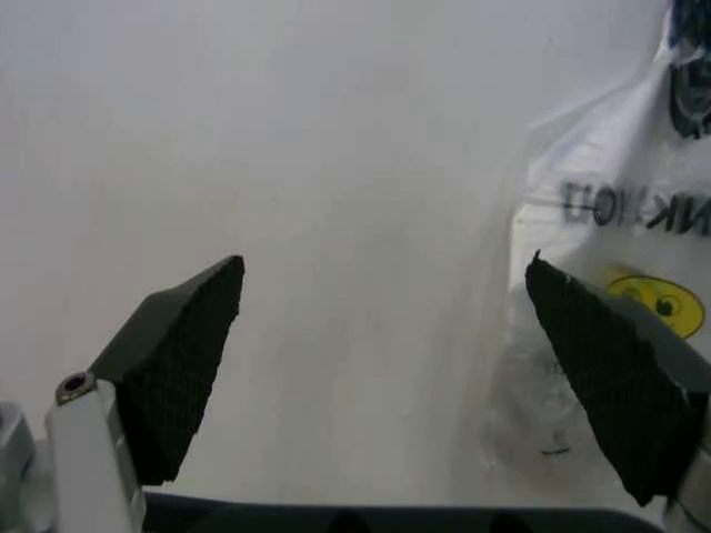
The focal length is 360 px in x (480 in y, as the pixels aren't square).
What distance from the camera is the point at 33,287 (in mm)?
409

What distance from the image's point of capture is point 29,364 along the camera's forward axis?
1.424 ft

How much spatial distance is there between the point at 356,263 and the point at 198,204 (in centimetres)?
18.1

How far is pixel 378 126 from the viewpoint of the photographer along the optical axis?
1.246ft

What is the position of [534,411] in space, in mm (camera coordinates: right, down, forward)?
(201, 118, 401)

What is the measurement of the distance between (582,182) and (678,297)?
15.0 cm

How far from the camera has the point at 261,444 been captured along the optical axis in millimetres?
478

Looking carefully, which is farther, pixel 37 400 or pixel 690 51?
pixel 37 400

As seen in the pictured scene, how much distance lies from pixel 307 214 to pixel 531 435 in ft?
1.026

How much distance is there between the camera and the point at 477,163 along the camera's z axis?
394 millimetres

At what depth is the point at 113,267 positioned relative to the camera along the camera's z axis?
1.336 ft

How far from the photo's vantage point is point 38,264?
1.322 ft

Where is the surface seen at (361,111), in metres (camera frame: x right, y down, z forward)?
(0.008, -0.123, 0.376)

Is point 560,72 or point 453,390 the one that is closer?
point 560,72

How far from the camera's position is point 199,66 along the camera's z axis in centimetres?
35.8

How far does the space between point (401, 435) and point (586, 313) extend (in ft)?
1.372

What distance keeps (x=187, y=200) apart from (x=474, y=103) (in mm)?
318

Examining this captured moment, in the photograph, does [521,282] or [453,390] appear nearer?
[521,282]

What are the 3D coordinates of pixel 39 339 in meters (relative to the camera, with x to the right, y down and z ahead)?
(-0.375, 0.062, 0.426)

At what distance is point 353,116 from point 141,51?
0.215m

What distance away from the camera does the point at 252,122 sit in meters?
0.374
